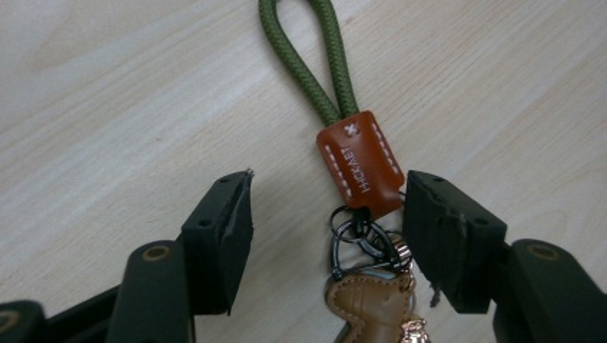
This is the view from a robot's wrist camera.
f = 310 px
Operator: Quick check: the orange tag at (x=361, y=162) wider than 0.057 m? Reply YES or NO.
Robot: NO
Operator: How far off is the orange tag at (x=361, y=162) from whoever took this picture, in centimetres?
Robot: 11.6 cm
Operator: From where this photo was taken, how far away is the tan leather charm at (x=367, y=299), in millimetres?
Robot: 119 mm
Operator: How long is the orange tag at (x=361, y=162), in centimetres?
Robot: 3.8 cm
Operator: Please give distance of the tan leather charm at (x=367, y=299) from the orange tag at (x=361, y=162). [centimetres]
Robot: 5.3 cm
